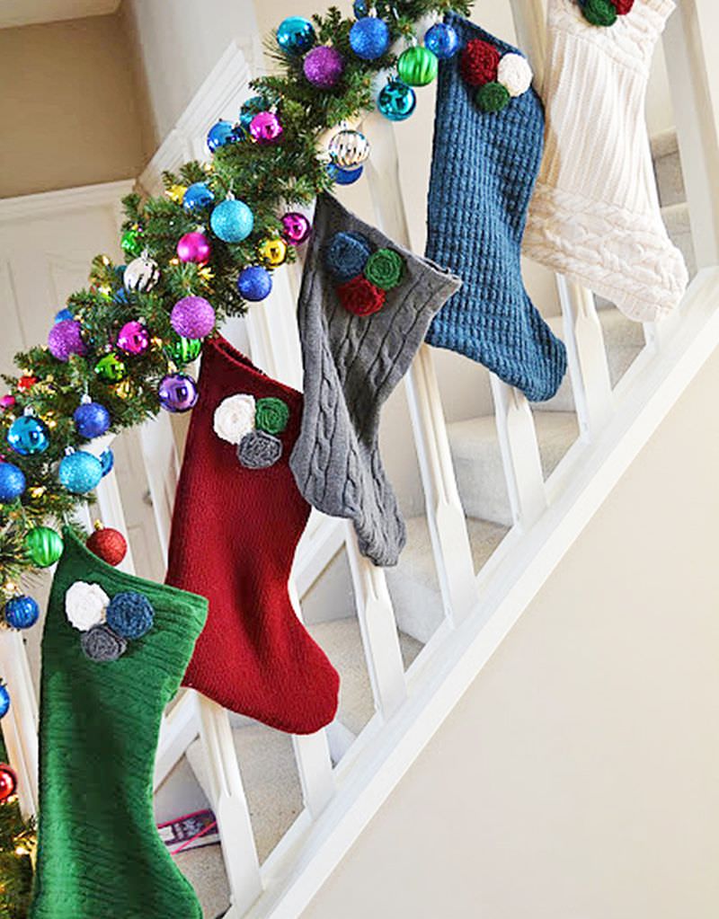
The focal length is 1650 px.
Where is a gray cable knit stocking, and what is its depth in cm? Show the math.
Position in the image: (359, 366)
Edge pixels: (361, 223), (361, 551)
Size in the image = 551 - 223 = 328 px
Actual size ≈ 38.8 cm
Distance = focal length × actual size / size in the image = 1650 × 38.8 / 328 = 195.2 cm
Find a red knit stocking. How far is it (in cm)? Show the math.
Position in the image: (247, 548)
Edge pixels: (220, 338), (270, 724)
Size in the image = √((270 - 220)² + (724 - 338)²) = 389 px
Actual size ≈ 46.8 cm
Distance = focal length × actual size / size in the image = 1650 × 46.8 / 389 = 198.5 cm
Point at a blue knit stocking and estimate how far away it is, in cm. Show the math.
Position in the image: (487, 226)
Edge pixels: (460, 16), (510, 384)
Size in the image = √((510 - 460)² + (384 - 16)²) = 371 px
Actual size ≈ 45.7 cm
Distance = focal length × actual size / size in the image = 1650 × 45.7 / 371 = 203.2 cm
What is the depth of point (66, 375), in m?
1.885
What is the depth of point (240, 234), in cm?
186.4
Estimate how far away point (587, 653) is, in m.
2.293
